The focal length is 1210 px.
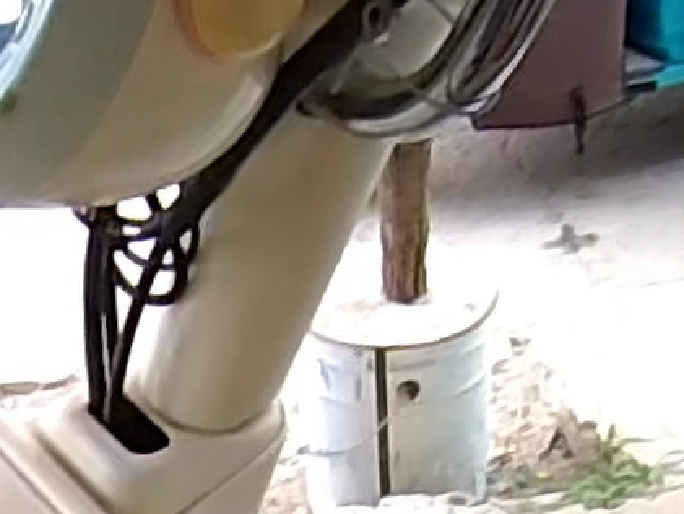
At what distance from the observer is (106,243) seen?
458 mm

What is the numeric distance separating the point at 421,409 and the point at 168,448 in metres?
1.115

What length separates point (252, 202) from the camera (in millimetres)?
438

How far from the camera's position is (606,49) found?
2.398 m

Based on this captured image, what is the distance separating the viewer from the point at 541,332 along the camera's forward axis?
2124mm

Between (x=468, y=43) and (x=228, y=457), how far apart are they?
21.4 cm

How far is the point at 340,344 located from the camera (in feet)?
5.131

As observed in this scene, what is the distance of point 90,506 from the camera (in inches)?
17.56

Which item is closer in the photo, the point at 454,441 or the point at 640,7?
the point at 454,441

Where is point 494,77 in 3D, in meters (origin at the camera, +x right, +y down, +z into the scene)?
(0.045, -0.053, 0.356)

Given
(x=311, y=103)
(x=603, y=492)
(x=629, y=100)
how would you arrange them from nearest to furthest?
(x=311, y=103), (x=603, y=492), (x=629, y=100)

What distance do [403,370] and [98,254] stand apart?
1110 millimetres

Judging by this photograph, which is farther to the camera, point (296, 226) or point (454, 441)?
point (454, 441)

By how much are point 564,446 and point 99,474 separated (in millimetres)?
1415

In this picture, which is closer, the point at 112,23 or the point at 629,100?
the point at 112,23

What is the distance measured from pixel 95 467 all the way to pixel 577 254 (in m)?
2.044

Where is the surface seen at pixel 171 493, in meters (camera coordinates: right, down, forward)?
(-0.066, 0.091, 0.468)

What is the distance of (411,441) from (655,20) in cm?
139.2

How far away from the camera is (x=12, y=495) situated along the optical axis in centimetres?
45.2

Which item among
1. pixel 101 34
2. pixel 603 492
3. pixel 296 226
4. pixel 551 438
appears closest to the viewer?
pixel 101 34

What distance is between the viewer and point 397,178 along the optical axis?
1.563 meters

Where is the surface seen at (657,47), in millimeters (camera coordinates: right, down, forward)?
(685, -454, 2632)

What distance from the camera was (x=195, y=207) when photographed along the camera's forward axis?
1.393 feet
